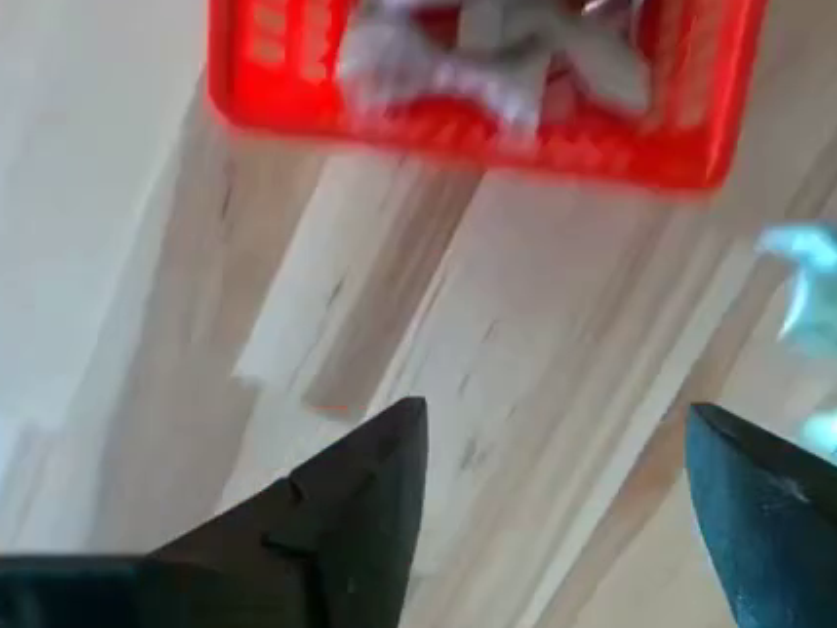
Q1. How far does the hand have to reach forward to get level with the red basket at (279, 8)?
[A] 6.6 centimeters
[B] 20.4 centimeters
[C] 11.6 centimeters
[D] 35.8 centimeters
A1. [A]

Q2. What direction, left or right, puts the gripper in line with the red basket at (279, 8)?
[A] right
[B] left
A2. [B]

